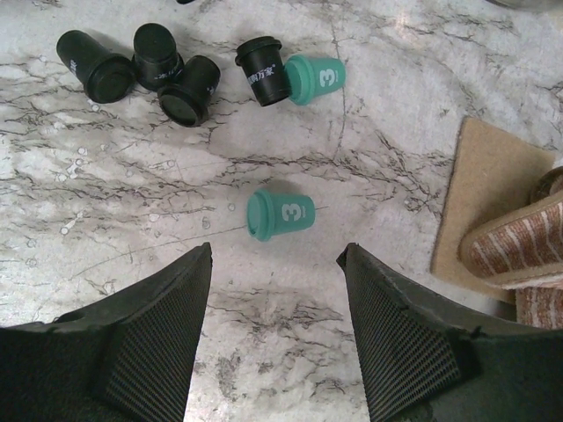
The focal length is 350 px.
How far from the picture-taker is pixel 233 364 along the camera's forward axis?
0.800 ft

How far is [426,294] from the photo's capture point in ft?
0.302

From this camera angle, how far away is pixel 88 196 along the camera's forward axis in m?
0.234

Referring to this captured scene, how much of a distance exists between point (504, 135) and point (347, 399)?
0.268 m

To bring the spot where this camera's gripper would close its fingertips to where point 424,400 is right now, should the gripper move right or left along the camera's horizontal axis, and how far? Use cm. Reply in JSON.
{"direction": "right", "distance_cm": 3.4}

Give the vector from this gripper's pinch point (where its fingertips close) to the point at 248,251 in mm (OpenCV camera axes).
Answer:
(-20, 10, 107)

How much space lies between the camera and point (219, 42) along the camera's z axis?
0.881 ft

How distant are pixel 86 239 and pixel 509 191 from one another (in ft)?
1.134

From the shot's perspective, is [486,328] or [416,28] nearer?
[486,328]

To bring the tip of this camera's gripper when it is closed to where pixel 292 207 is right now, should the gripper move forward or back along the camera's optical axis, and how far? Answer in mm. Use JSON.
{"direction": "forward", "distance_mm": 89}

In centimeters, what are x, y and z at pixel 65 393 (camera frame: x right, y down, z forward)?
(-3.4, 2.9, 5.4)

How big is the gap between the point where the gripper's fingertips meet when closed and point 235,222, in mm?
111

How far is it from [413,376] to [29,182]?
0.835 feet

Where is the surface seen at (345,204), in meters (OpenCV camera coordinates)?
(0.050, -0.007, 0.278)

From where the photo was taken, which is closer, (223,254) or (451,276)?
(223,254)

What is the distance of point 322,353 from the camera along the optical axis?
260 mm

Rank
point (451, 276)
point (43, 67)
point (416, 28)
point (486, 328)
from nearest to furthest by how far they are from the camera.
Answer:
point (486, 328), point (43, 67), point (451, 276), point (416, 28)

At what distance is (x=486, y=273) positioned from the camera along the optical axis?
0.890ft

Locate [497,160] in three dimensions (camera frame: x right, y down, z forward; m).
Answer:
(0.193, -0.047, 0.308)

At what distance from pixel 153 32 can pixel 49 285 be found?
175 mm

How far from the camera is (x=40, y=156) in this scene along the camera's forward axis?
0.753 feet

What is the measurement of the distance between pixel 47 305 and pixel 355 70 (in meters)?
0.290

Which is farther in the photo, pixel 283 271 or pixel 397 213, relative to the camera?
pixel 397 213

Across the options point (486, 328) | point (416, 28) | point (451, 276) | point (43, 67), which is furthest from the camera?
point (416, 28)

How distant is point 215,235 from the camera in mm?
251

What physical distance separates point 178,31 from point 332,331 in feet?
0.847

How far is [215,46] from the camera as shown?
0.267 m
